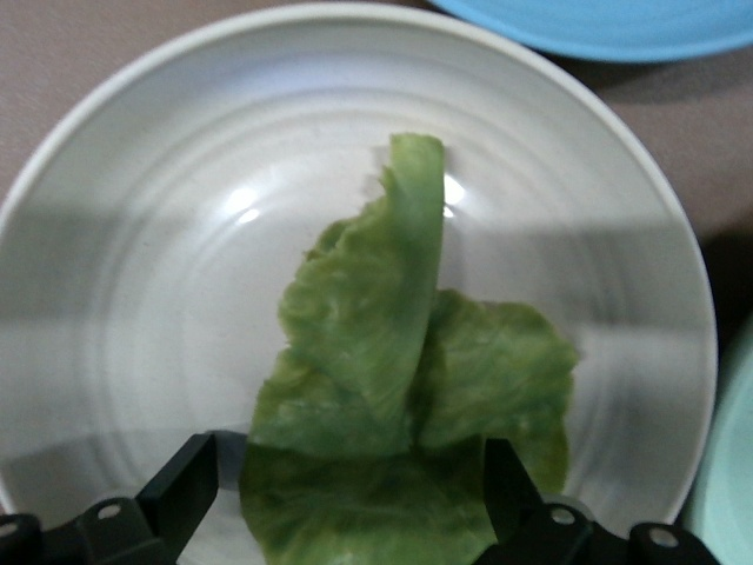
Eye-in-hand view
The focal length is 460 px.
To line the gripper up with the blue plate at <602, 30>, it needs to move 0.07m to the right.
